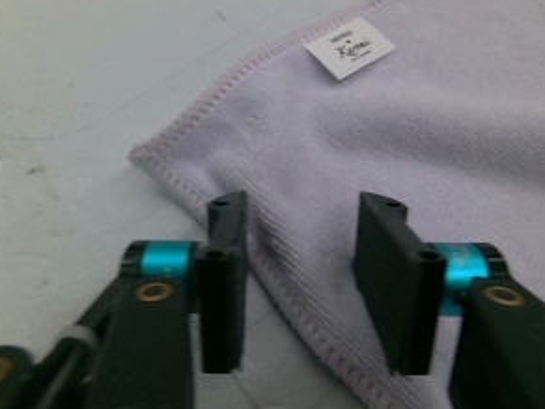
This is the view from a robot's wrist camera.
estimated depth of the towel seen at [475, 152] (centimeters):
12.5
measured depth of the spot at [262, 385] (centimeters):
9.7
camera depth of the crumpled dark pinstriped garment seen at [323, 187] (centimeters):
Crumpled dark pinstriped garment not visible
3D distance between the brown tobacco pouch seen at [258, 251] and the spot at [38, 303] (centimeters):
Not in frame
